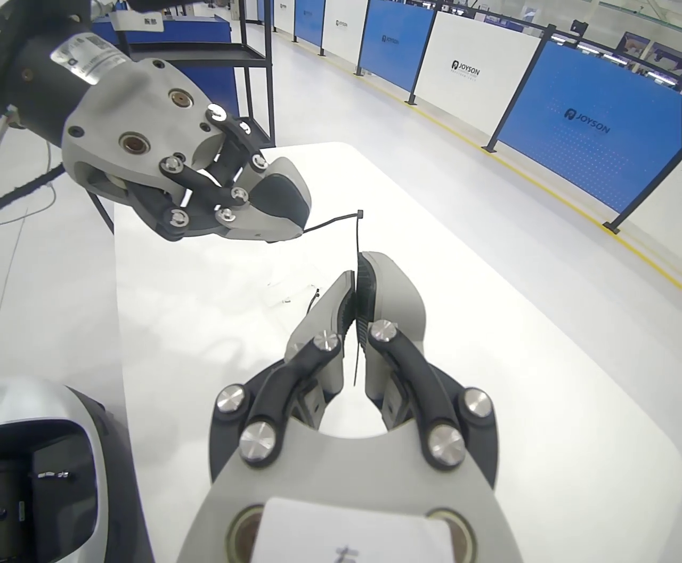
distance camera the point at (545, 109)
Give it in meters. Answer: 2.30
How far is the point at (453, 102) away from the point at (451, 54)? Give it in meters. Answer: 0.53
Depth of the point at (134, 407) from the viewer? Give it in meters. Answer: 0.26
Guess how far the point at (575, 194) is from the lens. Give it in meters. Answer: 2.30
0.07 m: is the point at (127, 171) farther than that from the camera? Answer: yes
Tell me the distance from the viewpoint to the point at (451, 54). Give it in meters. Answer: 2.95
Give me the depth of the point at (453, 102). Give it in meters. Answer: 3.14
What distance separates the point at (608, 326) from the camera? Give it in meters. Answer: 1.41
